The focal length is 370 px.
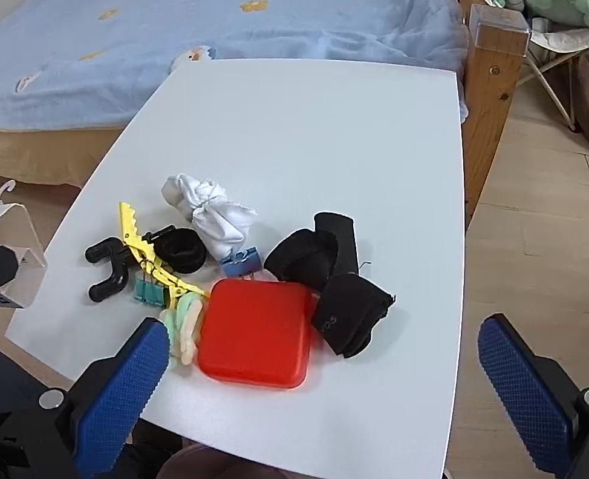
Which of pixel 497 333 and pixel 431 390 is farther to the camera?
pixel 431 390

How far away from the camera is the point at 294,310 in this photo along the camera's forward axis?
210mm

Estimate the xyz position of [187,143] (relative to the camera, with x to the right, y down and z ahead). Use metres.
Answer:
(-0.104, -0.090, 0.339)

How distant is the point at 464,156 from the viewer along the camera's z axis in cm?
46.8

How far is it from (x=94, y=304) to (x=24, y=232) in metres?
0.104

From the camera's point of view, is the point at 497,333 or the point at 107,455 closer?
the point at 107,455

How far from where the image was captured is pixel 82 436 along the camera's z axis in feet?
0.205

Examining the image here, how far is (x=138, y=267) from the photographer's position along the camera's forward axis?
26.6cm

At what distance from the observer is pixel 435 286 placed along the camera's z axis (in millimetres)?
226

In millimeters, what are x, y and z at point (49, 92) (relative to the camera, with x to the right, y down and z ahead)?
(-524, -295, 616)

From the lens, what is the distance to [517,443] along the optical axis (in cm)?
52.3

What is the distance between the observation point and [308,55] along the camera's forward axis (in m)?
0.463

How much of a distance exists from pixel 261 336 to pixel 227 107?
0.251 m

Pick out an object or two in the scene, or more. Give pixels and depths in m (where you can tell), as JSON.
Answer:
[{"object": "black clip", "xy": [123, 270], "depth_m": 0.254}, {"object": "red box", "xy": [255, 332], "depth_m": 0.204}, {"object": "yellow clip", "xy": [146, 247], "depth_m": 0.243}, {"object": "black hair band", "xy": [181, 247]}, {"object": "bed", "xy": [213, 24], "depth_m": 0.661}, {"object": "wooden post", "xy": [493, 79], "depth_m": 0.353}]

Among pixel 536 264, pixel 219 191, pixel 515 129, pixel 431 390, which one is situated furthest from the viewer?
pixel 515 129

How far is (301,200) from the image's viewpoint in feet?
0.918

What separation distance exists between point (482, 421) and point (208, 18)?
98.7 cm

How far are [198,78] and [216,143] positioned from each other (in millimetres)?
134
